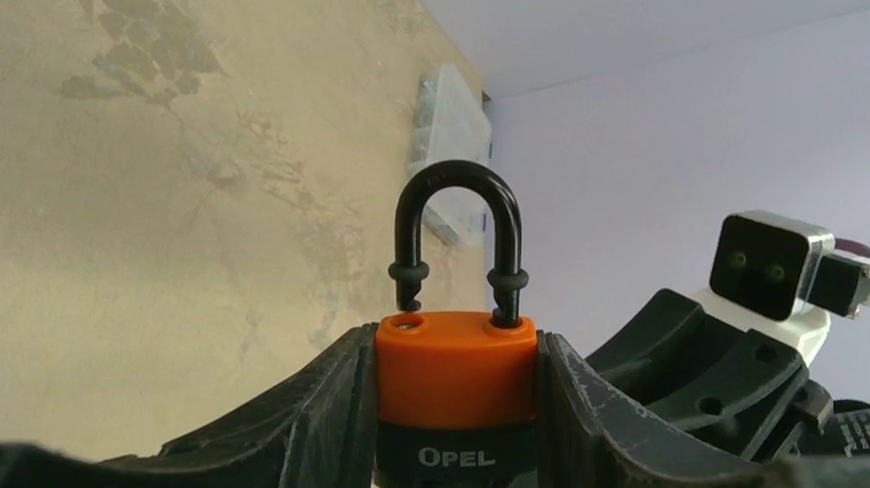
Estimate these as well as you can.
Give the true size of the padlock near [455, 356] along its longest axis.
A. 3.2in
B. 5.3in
A
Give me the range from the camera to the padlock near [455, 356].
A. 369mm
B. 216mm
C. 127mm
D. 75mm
C
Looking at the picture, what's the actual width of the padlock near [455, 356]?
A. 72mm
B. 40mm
B
